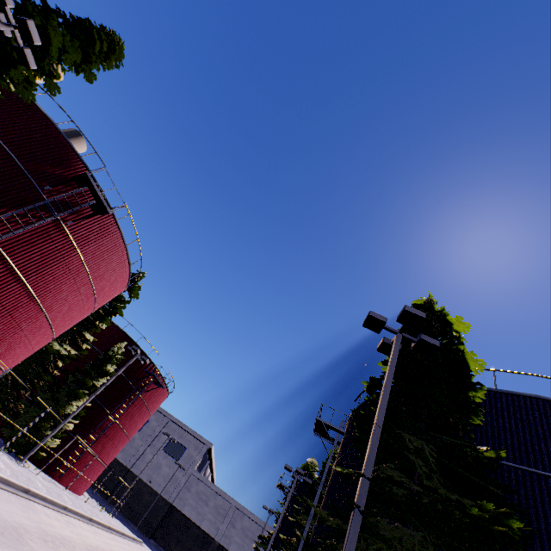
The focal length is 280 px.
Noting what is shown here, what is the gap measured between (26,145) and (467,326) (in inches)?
920

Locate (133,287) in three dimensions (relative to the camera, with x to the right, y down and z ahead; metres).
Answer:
(-15.29, 1.25, 29.73)

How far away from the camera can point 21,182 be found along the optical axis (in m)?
14.5

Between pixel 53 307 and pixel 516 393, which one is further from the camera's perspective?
pixel 53 307

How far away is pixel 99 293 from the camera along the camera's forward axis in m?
20.3

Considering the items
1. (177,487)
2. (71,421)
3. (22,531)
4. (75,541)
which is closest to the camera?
(22,531)

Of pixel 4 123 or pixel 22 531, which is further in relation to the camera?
pixel 4 123

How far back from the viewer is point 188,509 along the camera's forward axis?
47594 millimetres

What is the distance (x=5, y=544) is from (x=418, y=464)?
468 inches

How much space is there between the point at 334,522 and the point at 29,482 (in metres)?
21.0

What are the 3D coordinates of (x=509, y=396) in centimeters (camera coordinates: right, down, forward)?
(968, 501, 1141)

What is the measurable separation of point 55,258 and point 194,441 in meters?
52.1

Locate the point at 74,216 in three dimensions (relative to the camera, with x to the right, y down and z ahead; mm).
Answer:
(-12028, -3529, 16484)

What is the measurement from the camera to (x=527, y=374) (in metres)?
11.8

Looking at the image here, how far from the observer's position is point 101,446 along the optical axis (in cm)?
2791

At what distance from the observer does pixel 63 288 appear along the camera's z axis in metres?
17.1

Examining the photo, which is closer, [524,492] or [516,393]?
[524,492]

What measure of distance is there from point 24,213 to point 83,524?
2019 centimetres

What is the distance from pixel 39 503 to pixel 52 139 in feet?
64.8

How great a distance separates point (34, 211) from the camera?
14.9 meters

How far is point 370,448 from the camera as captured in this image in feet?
22.2

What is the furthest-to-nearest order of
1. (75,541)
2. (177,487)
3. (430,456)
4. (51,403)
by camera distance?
(177,487), (51,403), (75,541), (430,456)

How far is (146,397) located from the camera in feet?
105
